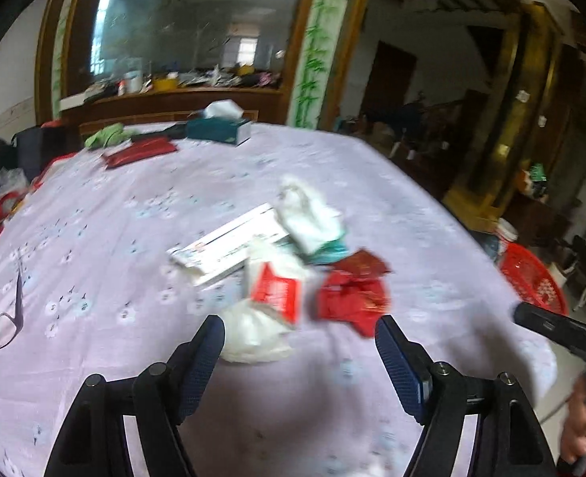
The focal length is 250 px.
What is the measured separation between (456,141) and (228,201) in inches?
142.54

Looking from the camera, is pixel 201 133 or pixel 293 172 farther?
pixel 201 133

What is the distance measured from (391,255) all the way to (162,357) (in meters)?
0.290

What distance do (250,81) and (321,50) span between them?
43.1 centimetres

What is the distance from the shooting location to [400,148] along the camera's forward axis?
3112mm

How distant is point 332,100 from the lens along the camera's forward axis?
1.119m

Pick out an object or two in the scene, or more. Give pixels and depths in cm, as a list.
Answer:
- crumpled tissue [254, 335]: 15.9 cm

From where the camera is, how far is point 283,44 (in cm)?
95.1

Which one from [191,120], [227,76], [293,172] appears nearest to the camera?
[293,172]

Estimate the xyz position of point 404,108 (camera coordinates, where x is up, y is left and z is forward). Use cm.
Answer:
(173.2, -145.2, 267.7)

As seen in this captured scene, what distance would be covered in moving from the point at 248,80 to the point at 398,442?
1259 mm

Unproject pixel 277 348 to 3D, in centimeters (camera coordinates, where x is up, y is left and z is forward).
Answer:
(-7.7, 1.1, 16.1)

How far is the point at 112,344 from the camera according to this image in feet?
0.501

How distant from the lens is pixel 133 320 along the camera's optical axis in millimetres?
177

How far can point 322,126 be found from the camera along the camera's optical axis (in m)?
1.245

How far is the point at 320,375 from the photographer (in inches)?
6.74

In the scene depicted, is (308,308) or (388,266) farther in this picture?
(388,266)

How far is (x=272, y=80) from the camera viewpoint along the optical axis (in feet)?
3.333
